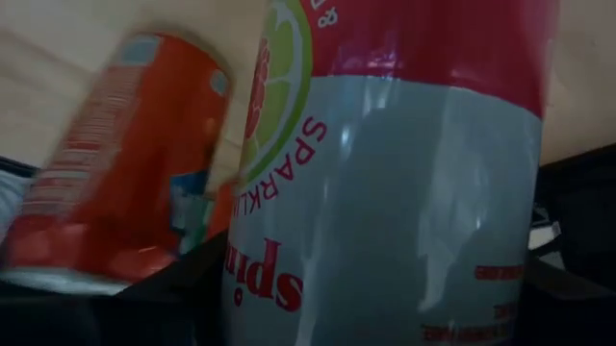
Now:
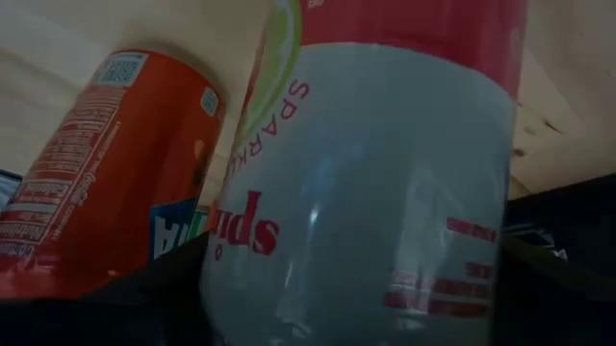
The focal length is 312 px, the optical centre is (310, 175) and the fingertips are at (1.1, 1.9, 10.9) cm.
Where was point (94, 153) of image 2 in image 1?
[119, 126]
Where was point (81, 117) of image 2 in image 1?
[104, 95]
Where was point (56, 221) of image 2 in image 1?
[87, 186]
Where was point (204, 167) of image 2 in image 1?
[215, 141]
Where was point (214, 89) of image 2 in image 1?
[222, 70]
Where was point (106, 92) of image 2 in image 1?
[125, 72]
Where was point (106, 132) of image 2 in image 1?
[128, 107]
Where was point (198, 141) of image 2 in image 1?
[209, 119]
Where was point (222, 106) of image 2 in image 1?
[230, 84]
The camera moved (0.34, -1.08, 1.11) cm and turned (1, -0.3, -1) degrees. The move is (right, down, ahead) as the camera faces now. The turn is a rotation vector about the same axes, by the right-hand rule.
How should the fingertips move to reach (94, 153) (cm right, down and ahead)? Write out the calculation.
Match in image 1: (119, 126)
Lens distortion: small
Without the rotation = (119, 126) rotated by (-1, 0.3, 1) degrees = (123, 128)
Shift in x = 123 - 94 = 29 px
Pixels from centre = 123 - 310 = -187 px
Depth = (focal length × move right - pixels from centre × move ahead) / shift = (312 × 0.34 - (-187) × 1.11) / 29 = (106.08 - (-207.57)) / 29 = 313.65 / 29 = 10.8 cm
Right of the camera = (x - centre x) × depth / focal length = (94 - 310) × 10.8 / 312 = -7.5 cm
Down from the camera = (y - centre y) × depth / focal length = (153 - 175) × 10.8 / 312 = -0.8 cm
Offset = (right, down, depth) - fingertips = (-7.5, -0.8, 10.8) - (1.1, 1.9, 10.9) = (-8.6, -2.7, -0.1) cm
Between the fingers? no
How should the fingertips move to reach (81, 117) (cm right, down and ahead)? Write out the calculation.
Match in image 1: (104, 95)
Lens distortion: small
Without the rotation = (104, 95) rotated by (-1, 0.3, 1) degrees = (109, 98)
Shift in x = 109 - 81 = 28 px
Pixels from centre = 109 - 310 = -201 px
Depth = (focal length × move right - pixels from centre × move ahead) / shift = (312 × 0.34 - (-201) × 1.11) / 28 = (106.08 - (-223.11)) / 28 = 329.19 / 28 = 11.8 cm
Right of the camera = (x - centre x) × depth / focal length = (81 - 310) × 11.8 / 312 = -8.7 cm
Down from the camera = (y - centre y) × depth / focal length = (117 - 175) × 11.8 / 312 = -2.2 cm
Offset = (right, down, depth) - fingertips = (-8.7, -2.2, 11.8) - (1.1, 1.9, 10.9) = (-9.8, -4.1, 0.9) cm
Between the fingers? no
